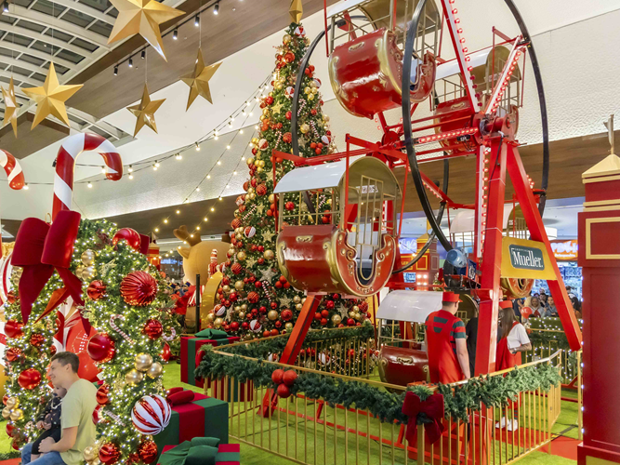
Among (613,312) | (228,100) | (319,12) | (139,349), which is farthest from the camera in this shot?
(228,100)

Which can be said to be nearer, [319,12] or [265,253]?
[265,253]

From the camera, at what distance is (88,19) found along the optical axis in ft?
31.5

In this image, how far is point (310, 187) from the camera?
13.1 ft

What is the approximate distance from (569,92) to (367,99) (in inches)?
185

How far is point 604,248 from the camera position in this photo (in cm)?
373

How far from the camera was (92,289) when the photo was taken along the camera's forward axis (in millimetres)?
2594

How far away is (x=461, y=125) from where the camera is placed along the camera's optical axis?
16.4ft

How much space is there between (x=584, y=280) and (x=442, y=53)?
20.0ft

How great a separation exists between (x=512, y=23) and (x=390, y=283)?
5.09 meters

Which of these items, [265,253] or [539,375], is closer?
[539,375]

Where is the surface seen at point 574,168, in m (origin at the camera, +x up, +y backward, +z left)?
(0.97, -7.22, -4.01)

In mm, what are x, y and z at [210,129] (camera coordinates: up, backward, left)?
(2936, -13113, 2850)

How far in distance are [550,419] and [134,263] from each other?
166 inches

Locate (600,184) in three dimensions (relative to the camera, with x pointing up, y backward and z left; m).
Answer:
(0.38, -3.78, -2.29)

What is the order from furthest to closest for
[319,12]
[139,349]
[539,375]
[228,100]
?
1. [228,100]
2. [319,12]
3. [539,375]
4. [139,349]

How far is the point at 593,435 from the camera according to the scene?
366 cm

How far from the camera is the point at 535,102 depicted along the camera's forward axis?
305 inches

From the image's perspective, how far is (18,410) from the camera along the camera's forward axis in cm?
311

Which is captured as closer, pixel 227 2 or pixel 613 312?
pixel 613 312

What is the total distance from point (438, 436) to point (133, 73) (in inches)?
401

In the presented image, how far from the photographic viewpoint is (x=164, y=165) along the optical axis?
1538 centimetres

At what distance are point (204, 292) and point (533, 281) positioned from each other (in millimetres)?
5916
